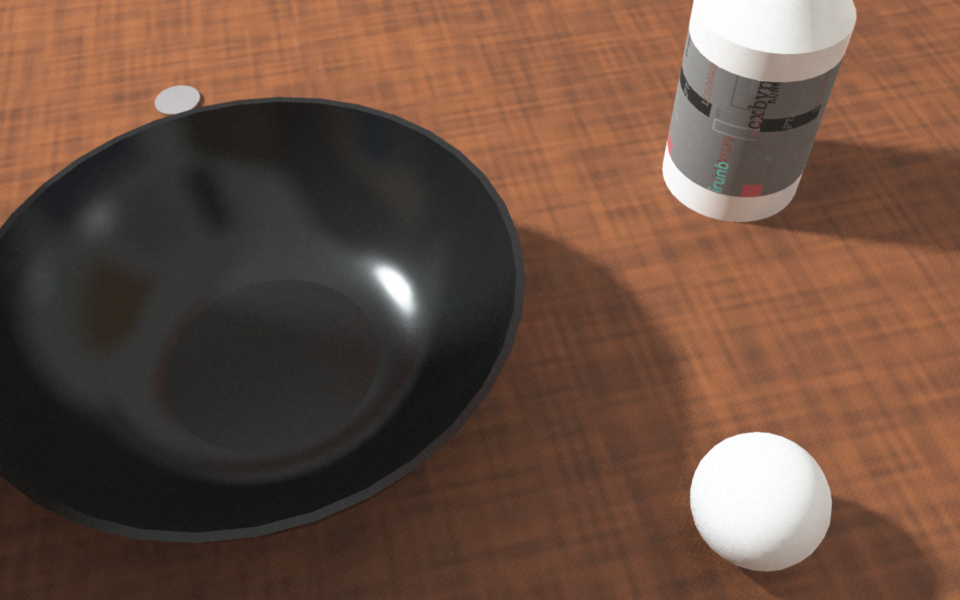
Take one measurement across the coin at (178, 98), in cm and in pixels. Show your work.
Actual size ≈ 2.1 cm
Endpoints: (155, 106), (198, 93)
Size in pixels = √((198 - 155)² + (106 - 93)²) = 45 px
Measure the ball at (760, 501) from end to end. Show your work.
Actual size ≈ 4.1 cm
Endpoints: (710, 450), (811, 552)
Size in pixels = √((811 - 710)² + (552 - 450)²) = 144 px
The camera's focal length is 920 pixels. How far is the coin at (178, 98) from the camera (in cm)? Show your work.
Distance from the camera = focal length · actual size / size in pixels = 920 · 2.1 / 45 = 42.9 cm
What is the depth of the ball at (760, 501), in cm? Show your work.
Distance from the camera = focal length · actual size / size in pixels = 920 · 4.1 / 144 = 26.2 cm
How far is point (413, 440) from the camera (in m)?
0.306
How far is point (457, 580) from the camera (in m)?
0.299
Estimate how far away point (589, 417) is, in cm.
33.6
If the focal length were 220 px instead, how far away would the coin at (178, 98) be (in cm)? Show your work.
Distance from the camera = focal length · actual size / size in pixels = 220 · 2.1 / 45 = 10.3 cm
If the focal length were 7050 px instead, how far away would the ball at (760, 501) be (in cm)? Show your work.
Distance from the camera = focal length · actual size / size in pixels = 7050 · 4.1 / 144 = 200.7 cm
